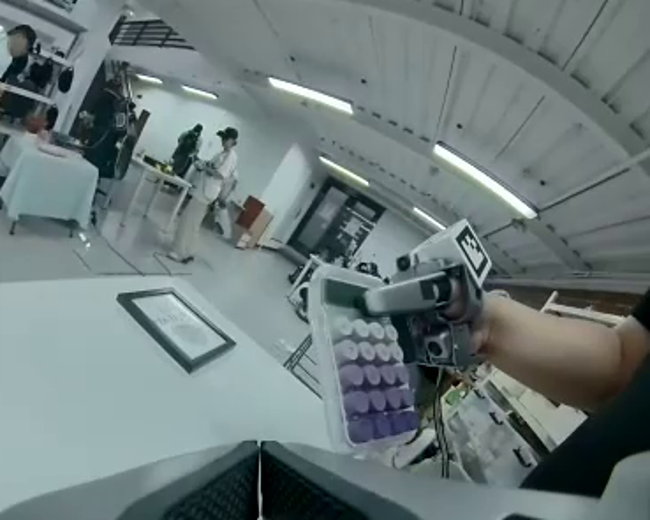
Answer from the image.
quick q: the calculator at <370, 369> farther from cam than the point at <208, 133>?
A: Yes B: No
B
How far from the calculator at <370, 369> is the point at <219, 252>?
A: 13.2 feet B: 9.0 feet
A
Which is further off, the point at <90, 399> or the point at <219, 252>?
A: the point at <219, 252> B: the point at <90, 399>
A
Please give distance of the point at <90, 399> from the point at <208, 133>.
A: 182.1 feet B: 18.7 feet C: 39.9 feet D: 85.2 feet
B
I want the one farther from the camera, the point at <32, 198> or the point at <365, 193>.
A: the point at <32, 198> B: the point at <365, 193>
B
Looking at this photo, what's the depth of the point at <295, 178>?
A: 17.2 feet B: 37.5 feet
A
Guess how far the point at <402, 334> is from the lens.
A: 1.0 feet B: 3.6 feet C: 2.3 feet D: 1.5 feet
A
